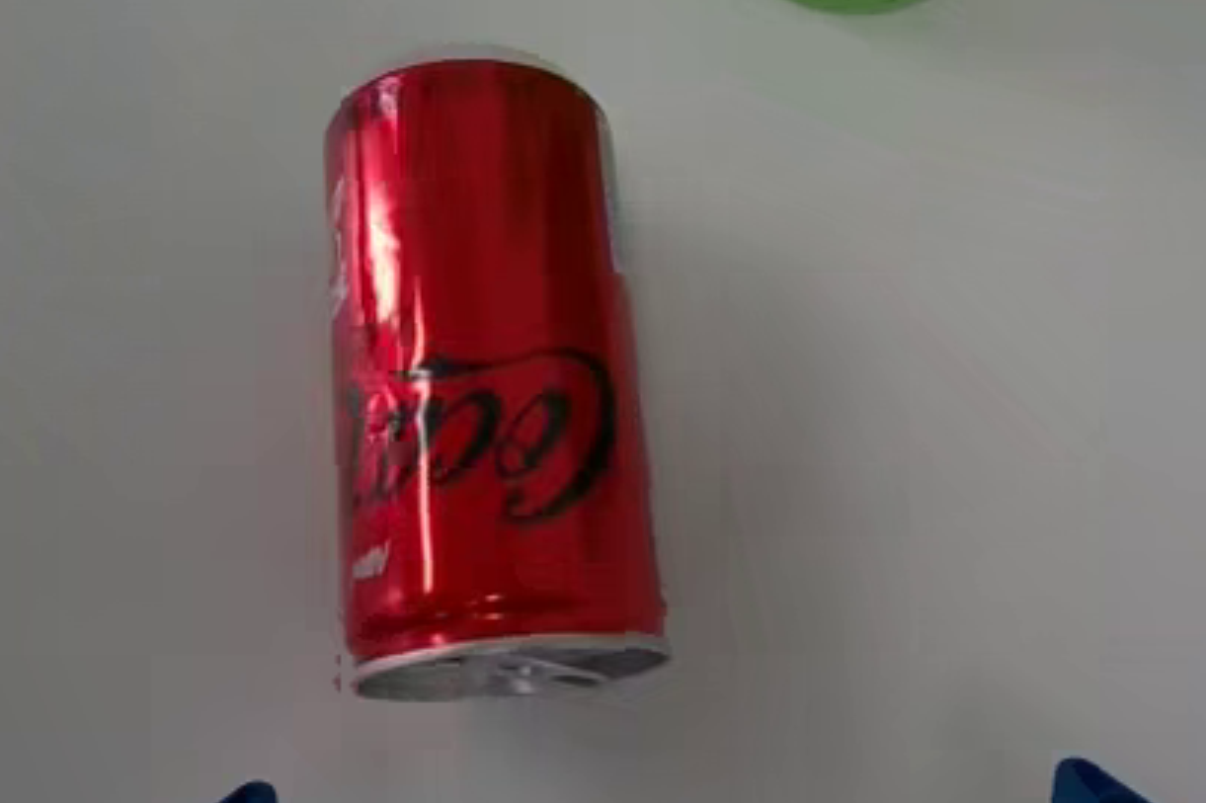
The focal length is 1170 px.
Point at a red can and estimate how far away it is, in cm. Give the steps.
Position in the image: (493, 469)
Opposite edges: (337, 385), (632, 364)
Span in pixels = √((632 − 337)² + (385 − 364)²) = 296 px
Actual span ≈ 4.8 cm
Depth = focal length × actual span ÷ span in pixels = 1170 × 4.8 ÷ 296 = 19.0 cm
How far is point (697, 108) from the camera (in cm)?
25.6
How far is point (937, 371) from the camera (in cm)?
24.1
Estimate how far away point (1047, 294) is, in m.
0.25
